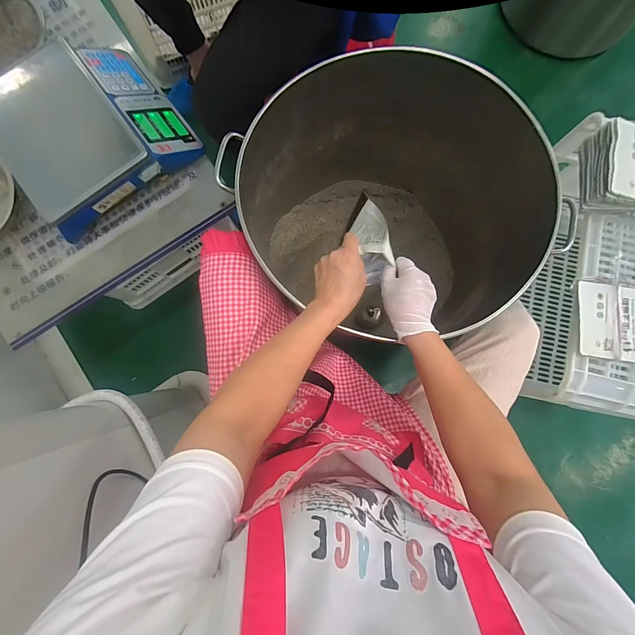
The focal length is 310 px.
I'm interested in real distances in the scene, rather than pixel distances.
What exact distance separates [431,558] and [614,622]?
11.3 centimetres

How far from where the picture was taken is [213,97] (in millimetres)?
622

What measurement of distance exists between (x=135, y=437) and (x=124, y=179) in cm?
47.2

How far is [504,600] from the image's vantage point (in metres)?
0.19

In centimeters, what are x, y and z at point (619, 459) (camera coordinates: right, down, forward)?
(89.3, 41.9, 92.4)

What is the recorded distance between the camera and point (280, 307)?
56.5cm

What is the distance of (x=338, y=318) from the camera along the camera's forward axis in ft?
1.42

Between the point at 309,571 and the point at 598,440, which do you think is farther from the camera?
the point at 598,440

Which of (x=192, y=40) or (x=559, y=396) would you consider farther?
(x=192, y=40)

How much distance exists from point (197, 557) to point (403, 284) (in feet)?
1.24

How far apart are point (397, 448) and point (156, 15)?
1.16 metres

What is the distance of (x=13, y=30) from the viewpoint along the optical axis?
625 mm

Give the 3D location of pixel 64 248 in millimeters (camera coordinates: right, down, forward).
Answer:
(-546, -148, 674)

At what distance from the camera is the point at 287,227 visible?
900 millimetres

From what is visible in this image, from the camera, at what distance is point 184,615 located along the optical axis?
157mm

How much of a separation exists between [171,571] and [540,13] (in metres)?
1.85

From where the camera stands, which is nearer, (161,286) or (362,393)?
(362,393)

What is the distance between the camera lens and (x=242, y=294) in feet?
1.68

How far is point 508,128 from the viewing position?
2.163 feet

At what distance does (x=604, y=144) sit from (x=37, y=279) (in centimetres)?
112.8

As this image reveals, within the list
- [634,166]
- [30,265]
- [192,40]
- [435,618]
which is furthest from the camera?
[192,40]

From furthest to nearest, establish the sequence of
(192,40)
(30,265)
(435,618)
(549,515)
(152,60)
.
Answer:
(152,60)
(192,40)
(30,265)
(549,515)
(435,618)

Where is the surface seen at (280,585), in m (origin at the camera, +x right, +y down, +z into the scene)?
(-0.021, 0.153, 0.179)
